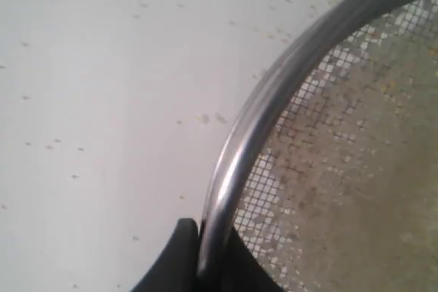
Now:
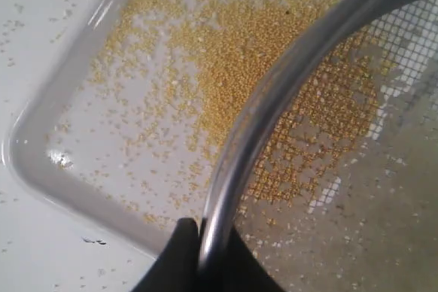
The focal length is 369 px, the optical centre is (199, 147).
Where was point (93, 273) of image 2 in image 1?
hidden
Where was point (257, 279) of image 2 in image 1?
on the gripper
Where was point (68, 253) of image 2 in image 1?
hidden
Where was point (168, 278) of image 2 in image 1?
on the gripper
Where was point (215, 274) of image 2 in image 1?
on the gripper
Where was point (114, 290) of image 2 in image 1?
out of view
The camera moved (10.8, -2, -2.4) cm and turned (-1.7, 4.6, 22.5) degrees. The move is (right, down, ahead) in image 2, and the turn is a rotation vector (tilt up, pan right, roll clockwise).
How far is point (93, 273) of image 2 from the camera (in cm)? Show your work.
In image 1: hidden, so can't triangulate
Depth ≈ 23.8 cm
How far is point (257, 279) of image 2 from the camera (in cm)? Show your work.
In image 1: it moves with the camera, so can't triangulate
Depth ≈ 8.1 cm
